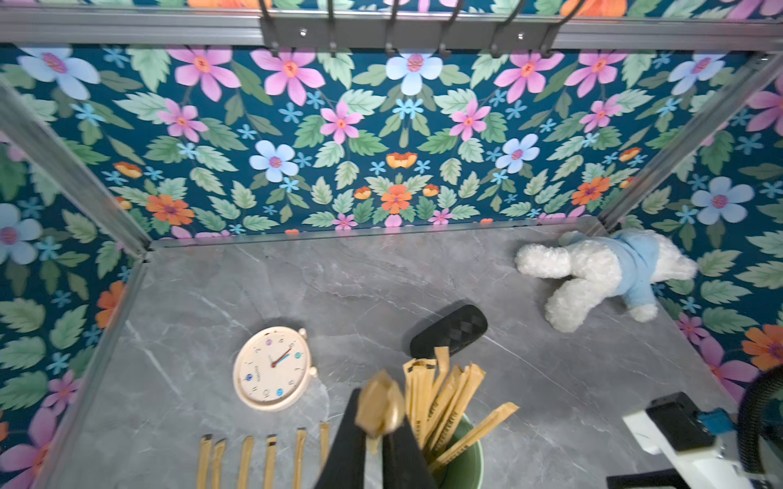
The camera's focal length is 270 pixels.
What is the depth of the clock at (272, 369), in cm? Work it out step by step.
Real size: about 12.9 cm
Endpoints: (262, 330), (283, 408)
Size in the image = sqrt((283 - 262)^2 + (408 - 330)^2) = 81 px
Depth = focal length * real size / size in the image = 270 * 12.9 / 81 = 43.0 cm
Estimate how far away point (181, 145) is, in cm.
48.4
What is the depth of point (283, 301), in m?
0.56
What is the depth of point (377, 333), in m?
0.53
